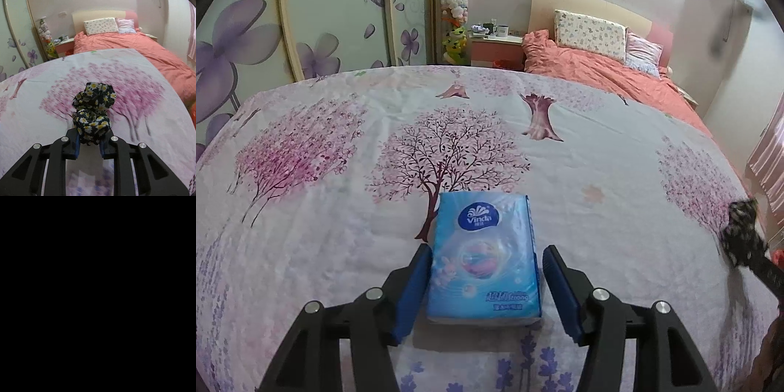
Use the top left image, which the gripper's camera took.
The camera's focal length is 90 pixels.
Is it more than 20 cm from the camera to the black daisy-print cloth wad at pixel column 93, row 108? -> nope
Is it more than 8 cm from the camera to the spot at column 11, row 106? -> yep
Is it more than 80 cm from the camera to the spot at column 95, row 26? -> yep
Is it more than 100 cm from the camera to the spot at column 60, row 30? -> yep
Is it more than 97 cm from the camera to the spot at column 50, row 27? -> yep
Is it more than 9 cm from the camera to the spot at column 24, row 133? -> yep
